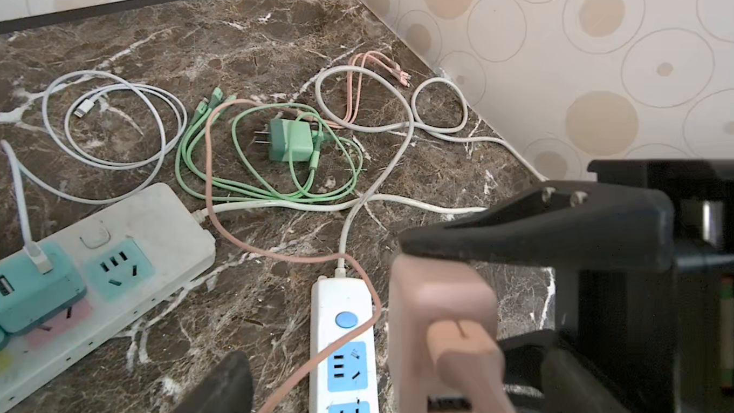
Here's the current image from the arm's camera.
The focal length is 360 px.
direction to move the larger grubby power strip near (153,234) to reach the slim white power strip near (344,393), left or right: right
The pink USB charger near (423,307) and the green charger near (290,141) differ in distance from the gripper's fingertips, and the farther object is the green charger.
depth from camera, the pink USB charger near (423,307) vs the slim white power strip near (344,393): closer
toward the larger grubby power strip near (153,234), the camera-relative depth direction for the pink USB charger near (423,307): farther
